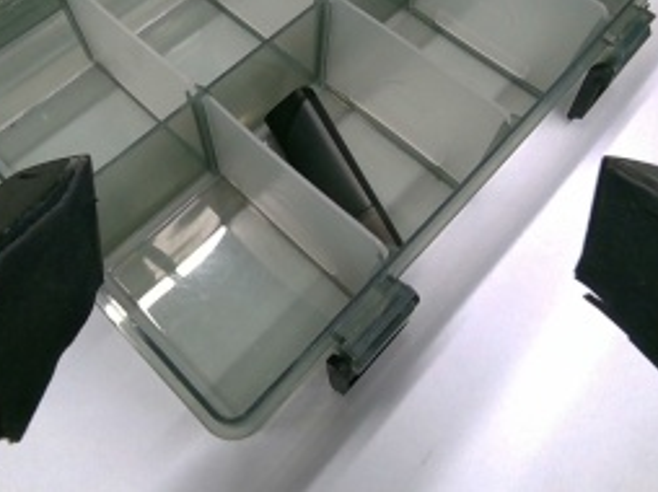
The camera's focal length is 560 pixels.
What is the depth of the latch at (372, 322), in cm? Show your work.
Physical size ≈ 2.6 cm
Edges: (330, 371), (405, 285)
Size in the image = √((405 − 330)² + (371 − 285)²) = 114 px
Depth = focal length × physical size / size in the image = 560 × 2.6 / 114 = 12.8 cm
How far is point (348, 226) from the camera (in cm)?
12.6
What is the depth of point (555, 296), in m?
0.162
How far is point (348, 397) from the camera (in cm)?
14.9
